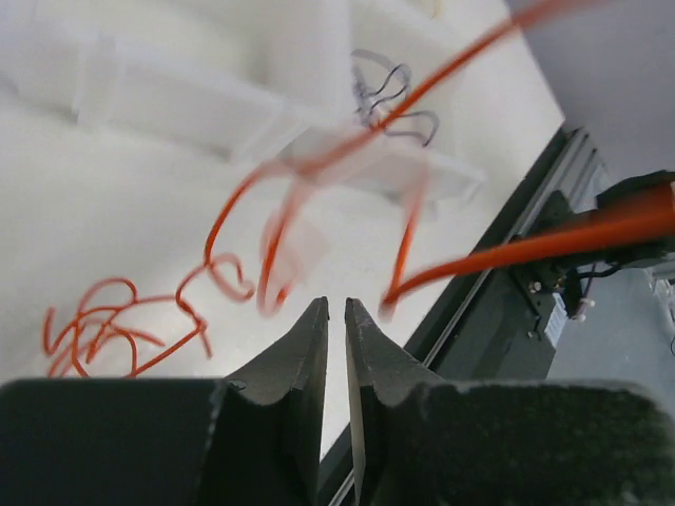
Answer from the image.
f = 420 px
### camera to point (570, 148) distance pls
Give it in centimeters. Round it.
That's 66 centimeters.

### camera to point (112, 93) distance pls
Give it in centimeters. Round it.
That's 20 centimeters.

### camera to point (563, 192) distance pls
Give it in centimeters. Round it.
That's 60 centimeters.

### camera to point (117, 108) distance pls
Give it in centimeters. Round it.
That's 22 centimeters.

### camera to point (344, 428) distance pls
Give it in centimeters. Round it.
That's 29 centimeters.

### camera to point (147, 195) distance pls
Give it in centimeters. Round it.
That's 24 centimeters.

